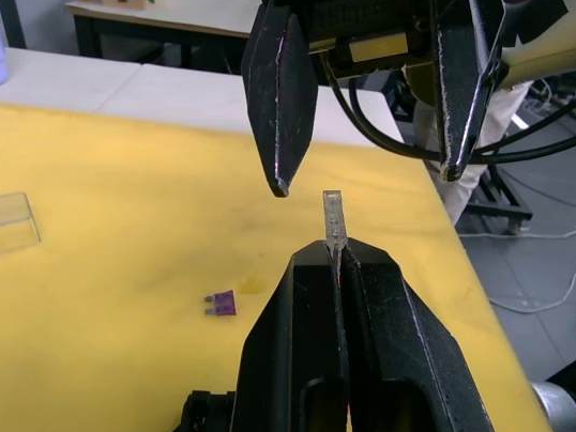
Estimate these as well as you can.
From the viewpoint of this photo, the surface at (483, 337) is 25.4 cm away.
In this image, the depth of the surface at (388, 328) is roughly 6.4 cm.
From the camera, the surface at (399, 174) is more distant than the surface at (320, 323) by 34.0 cm.
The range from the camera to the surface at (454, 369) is 6.0 cm.
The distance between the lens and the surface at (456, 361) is 6.1 cm.
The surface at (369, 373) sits 6.0 cm from the camera.
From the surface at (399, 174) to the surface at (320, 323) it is 35.9 cm.
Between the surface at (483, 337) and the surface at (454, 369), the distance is 22.2 cm.
